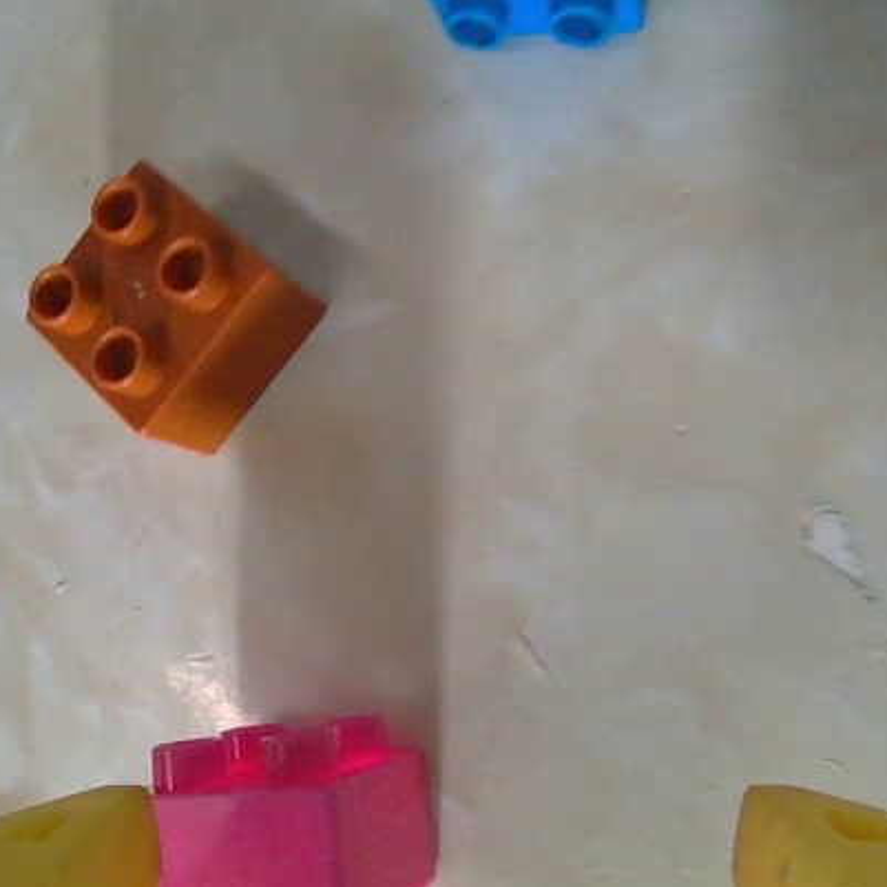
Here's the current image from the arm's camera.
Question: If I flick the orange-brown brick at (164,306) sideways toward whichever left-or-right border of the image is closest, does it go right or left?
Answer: left

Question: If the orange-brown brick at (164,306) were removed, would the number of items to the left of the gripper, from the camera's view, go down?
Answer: yes

